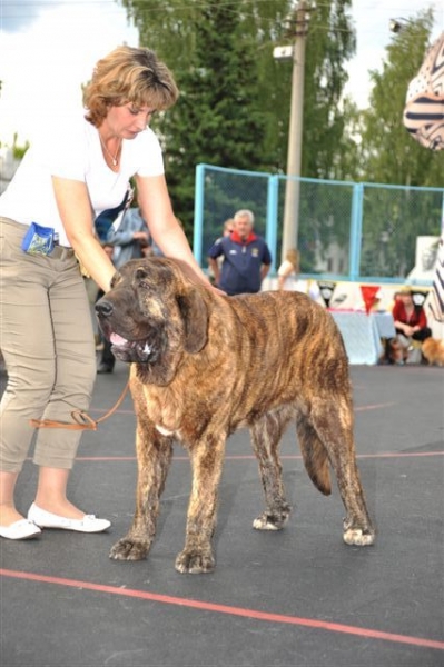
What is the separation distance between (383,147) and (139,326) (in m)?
43.2

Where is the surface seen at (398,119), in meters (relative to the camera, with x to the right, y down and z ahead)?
(7.03, -8.51, 43.75)

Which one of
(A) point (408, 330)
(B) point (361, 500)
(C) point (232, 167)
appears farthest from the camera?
(C) point (232, 167)

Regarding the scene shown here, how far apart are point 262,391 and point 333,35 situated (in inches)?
1660

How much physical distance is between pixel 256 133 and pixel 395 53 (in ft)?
25.9

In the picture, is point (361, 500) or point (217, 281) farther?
point (217, 281)

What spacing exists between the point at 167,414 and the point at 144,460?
1.03ft

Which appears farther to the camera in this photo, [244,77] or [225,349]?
[244,77]

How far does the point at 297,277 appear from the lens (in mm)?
16750

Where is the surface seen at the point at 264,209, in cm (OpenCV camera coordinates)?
(71, -207, 1836)

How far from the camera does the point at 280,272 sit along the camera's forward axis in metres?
15.9

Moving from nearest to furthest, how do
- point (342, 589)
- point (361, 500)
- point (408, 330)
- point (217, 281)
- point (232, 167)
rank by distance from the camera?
point (342, 589)
point (361, 500)
point (217, 281)
point (408, 330)
point (232, 167)

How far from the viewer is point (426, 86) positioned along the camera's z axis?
191 inches

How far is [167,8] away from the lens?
149ft

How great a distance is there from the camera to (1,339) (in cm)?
498

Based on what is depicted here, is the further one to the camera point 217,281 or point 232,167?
point 232,167

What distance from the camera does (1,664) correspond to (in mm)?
3434

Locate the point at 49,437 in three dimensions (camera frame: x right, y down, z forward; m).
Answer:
(-0.80, 0.48, 5.11)

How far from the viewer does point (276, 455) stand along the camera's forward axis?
5.31 meters

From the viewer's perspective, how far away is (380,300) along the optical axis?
17.7m

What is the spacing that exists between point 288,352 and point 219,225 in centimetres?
1278

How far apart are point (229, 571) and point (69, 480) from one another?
6.70 feet

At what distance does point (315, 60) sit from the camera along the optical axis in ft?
145
